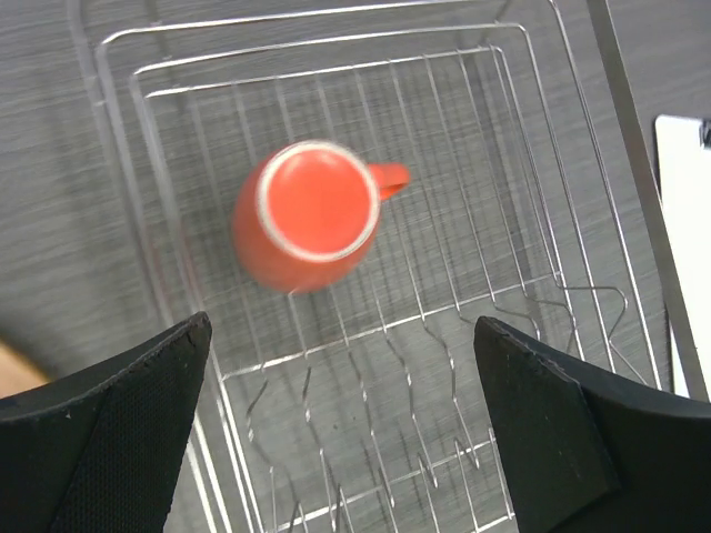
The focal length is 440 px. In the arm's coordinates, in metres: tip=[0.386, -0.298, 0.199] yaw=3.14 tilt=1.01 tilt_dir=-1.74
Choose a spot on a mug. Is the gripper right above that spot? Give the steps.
Mug: pixel (307, 210)
Spot straight below the gripper: (288, 320)
Gap right in the image ≈ -0.007 m (measured in the arm's xy plane; from this camera angle, the point appears right of the landing spot)
Gap up in the image ≈ 0.050 m
Image right, in the arm's axes = (cos(yaw), sin(yaw)) = (cos(3.14), sin(3.14)) = (-1.000, 0.002)
Image up, in the arm's axes = (-sin(yaw), cos(yaw)) = (-0.002, -1.000)
Move = gap right * image right + gap up * image up = -0.007 * (-1.000, 0.002) + 0.050 * (-0.002, -1.000) = (0.007, -0.050) m
Target = tip + move = (0.386, -0.298) + (0.007, -0.050) = (0.393, -0.348) m
Distance to move = sqrt(0.007^2 + (-0.050)^2) = 0.050 m
Lined up (within 0.02 m)? 0.050 >= 0.02, so no
